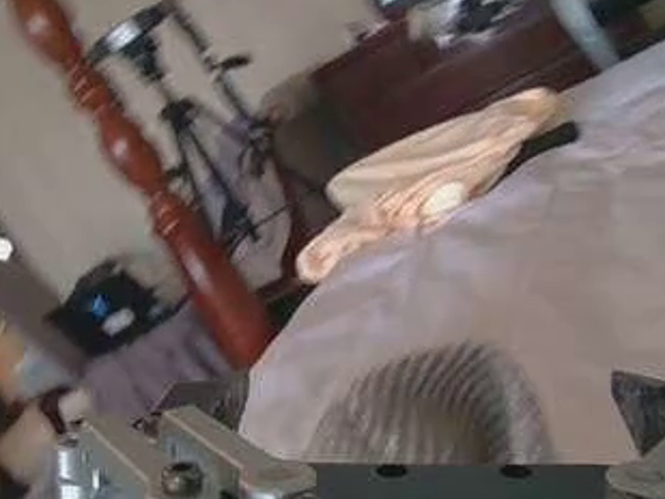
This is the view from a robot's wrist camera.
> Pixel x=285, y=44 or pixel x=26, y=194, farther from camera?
pixel x=26, y=194
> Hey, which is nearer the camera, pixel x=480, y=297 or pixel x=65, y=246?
pixel x=480, y=297
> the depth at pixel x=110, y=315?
9.5 ft
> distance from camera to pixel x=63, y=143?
13.9 ft
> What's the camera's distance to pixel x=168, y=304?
9.6 ft
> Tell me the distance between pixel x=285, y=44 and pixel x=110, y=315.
4.8 ft
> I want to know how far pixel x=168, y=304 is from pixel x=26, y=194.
6.1 ft
